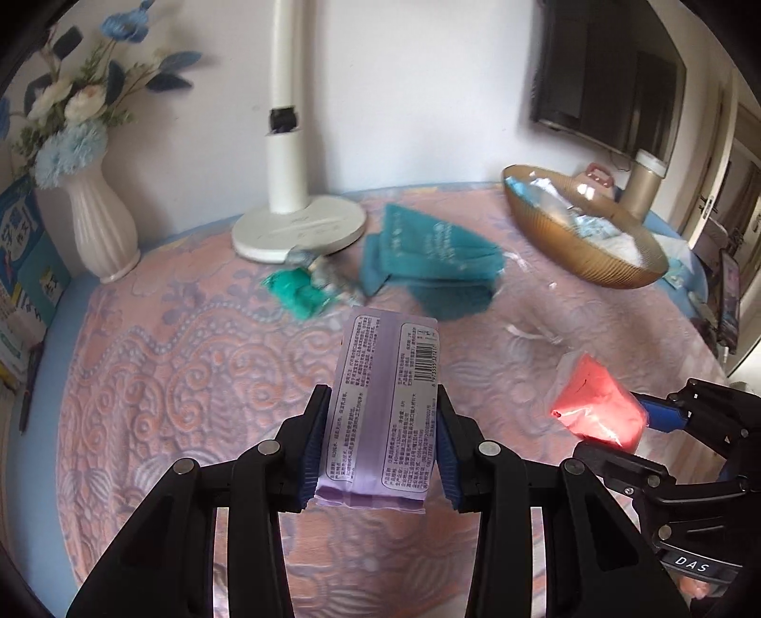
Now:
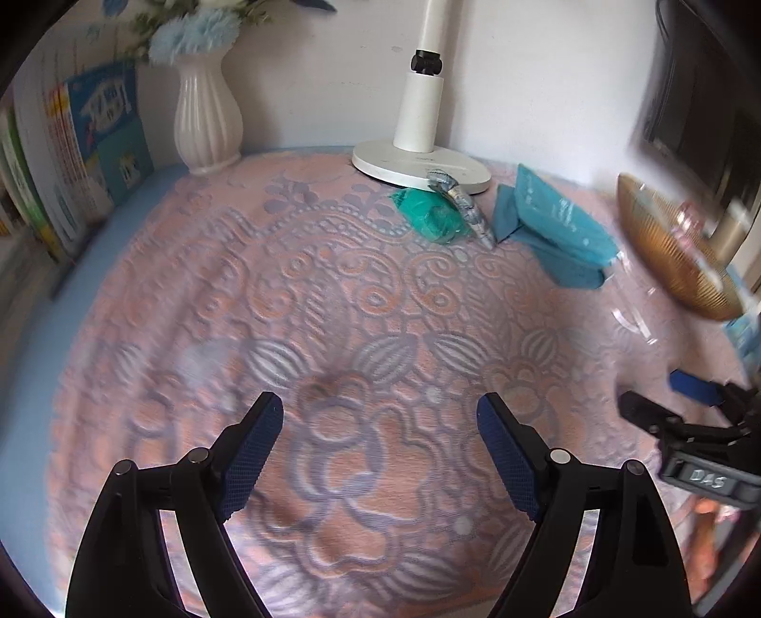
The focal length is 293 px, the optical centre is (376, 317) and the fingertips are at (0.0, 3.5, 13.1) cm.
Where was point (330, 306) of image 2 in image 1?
[229, 409]
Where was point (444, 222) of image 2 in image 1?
[310, 299]
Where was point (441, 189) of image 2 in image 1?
[302, 266]
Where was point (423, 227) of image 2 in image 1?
[293, 309]
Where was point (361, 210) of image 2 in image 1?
[243, 301]
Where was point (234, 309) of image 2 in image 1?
[161, 427]
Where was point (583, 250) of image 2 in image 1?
[461, 275]
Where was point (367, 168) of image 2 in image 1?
[244, 251]
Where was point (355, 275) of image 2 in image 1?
[243, 374]
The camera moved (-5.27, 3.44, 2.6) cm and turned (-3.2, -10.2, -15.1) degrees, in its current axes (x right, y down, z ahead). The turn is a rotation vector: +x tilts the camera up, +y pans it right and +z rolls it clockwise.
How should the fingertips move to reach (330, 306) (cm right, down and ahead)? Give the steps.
In image 1: (229, 409)
Lens distortion: too large to triangulate
Depth ≈ 16.5 cm
Right of the camera = (x − centre x) × depth / focal length = (330 − 376) × 16.5 / 293 = -2.6 cm
Down from the camera = (y − centre y) × depth / focal length = (306 − 317) × 16.5 / 293 = -0.6 cm
From the fingertips = (right, down, depth) − fingertips = (-2.6, -0.6, 16.5) − (0.0, 3.5, 13.1) = (-2.6, -4.1, 3.4) cm
Between the fingers? no
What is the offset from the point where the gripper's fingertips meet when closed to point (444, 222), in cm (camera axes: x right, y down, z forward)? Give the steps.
In image 1: (310, 299)
Lens distortion: too large to triangulate
Depth ≈ 19.3 cm
Right of the camera ≈ 4.7 cm
Down from the camera ≈ -6.6 cm
From the fingertips = (right, down, depth) − fingertips = (4.7, -6.6, 19.3) − (0.0, 3.5, 13.1) = (4.7, -10.1, 6.2) cm
Between the fingers? no
